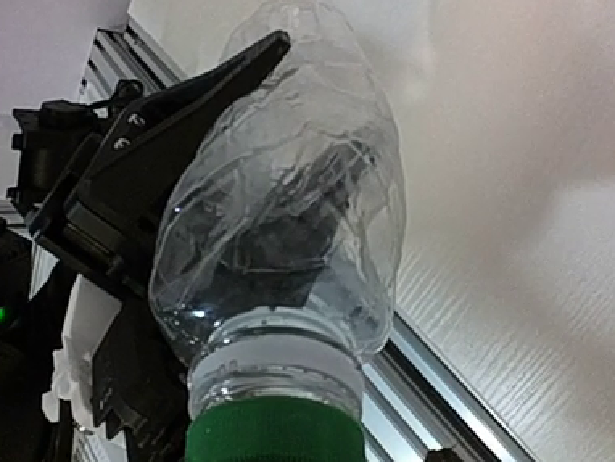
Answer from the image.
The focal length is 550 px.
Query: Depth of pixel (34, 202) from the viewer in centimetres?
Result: 42.5 cm
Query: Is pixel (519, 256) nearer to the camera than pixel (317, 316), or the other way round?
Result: Pixel (317, 316)
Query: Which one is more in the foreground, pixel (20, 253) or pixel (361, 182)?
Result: Pixel (361, 182)
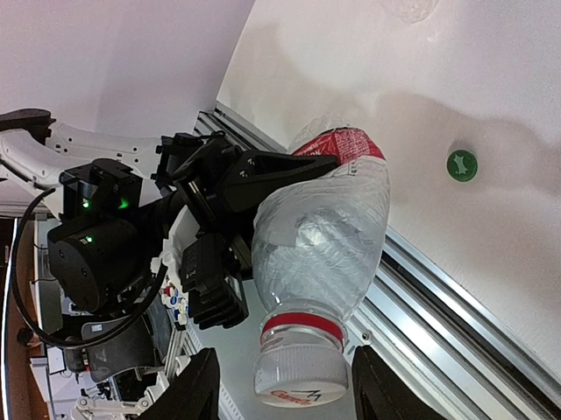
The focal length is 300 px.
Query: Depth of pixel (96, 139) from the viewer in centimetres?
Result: 38.8 cm
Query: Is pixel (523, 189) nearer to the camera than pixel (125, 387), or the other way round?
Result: Pixel (523, 189)
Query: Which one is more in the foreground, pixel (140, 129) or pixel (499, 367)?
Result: Pixel (499, 367)
